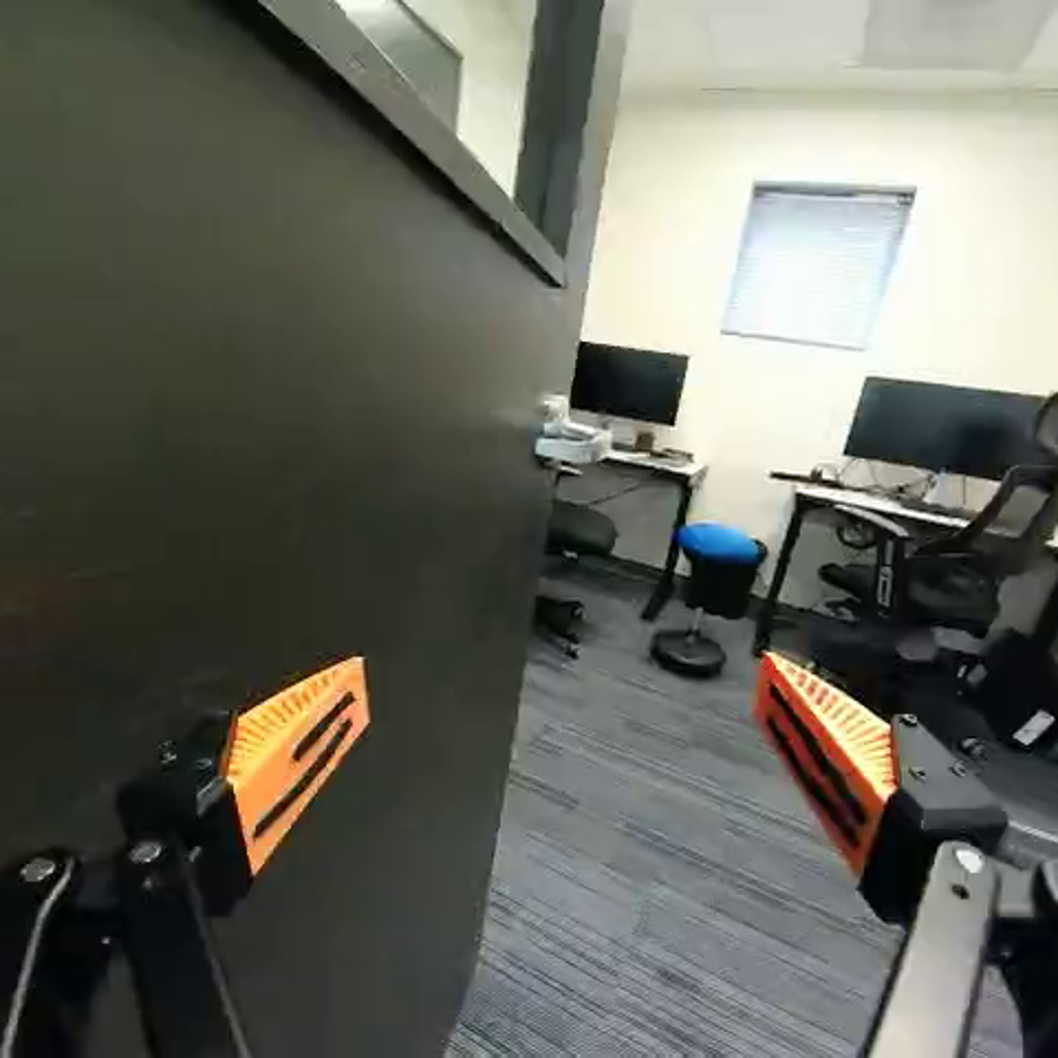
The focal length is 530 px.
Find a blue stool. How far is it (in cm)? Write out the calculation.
Pixel: (677, 651)
Opposite edges: (677, 673), (727, 527)
Apparent size = √((727 - 677)² + (673 - 527)²) = 154 px
True size ≈ 62.7 cm
Distance from the camera = focal length · true size / apparent size = 530 · 62.7 / 154 = 215.8 cm
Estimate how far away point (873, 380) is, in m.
2.31
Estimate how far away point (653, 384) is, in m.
2.73
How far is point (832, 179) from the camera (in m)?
2.43
